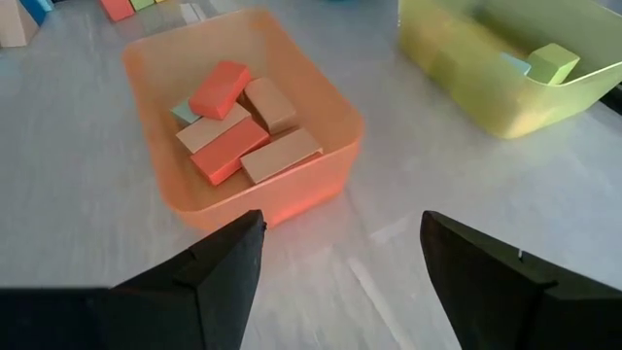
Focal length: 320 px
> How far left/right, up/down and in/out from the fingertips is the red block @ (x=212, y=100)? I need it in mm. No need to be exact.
left 94 mm; up 20 mm; forward 175 mm
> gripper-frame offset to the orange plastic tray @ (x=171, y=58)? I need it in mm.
left 133 mm; up 54 mm; forward 197 mm
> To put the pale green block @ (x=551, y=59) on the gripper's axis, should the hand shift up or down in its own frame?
up
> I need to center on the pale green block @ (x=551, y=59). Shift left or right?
right
